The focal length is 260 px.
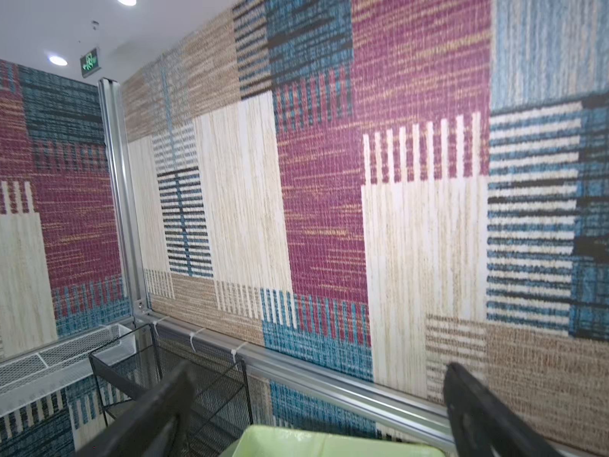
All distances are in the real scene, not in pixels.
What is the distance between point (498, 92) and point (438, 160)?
0.254ft

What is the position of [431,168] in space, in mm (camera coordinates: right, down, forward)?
(145, -64, 283)

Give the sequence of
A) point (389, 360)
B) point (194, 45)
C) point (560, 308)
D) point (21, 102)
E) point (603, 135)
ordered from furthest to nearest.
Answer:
point (21, 102) → point (194, 45) → point (389, 360) → point (560, 308) → point (603, 135)

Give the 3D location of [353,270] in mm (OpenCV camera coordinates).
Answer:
(71, 56, 362)

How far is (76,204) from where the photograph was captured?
0.62 metres

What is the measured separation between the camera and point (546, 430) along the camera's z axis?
0.27m

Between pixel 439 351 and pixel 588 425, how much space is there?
0.472 ft

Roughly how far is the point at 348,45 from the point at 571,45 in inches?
8.40

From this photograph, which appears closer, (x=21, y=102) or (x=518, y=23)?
(x=518, y=23)

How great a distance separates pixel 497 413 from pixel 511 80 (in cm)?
28.5

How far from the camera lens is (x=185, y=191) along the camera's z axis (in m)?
0.55

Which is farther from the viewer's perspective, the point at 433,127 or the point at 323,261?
the point at 323,261

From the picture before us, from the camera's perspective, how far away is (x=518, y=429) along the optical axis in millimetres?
60

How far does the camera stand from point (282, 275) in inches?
17.24

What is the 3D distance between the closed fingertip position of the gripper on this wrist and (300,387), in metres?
0.36

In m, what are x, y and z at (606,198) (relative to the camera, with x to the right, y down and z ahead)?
(0.268, -0.025, 0.211)

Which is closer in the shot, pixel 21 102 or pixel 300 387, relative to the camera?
pixel 300 387

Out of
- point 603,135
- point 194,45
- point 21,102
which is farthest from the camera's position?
point 21,102

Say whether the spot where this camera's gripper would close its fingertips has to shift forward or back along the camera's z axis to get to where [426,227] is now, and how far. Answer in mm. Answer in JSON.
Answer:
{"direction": "forward", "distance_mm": 203}

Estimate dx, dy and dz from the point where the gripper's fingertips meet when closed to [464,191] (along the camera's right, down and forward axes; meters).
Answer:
(0.170, -0.087, 0.175)

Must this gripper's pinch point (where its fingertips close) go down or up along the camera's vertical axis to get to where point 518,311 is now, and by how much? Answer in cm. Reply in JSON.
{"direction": "down", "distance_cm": 3.4}

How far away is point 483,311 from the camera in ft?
0.92

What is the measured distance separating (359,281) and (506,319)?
17.1 centimetres

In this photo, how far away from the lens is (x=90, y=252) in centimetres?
64.2

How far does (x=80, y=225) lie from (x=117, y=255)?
103 millimetres

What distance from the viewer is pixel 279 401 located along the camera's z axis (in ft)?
1.65

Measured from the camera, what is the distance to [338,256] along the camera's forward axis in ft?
1.22
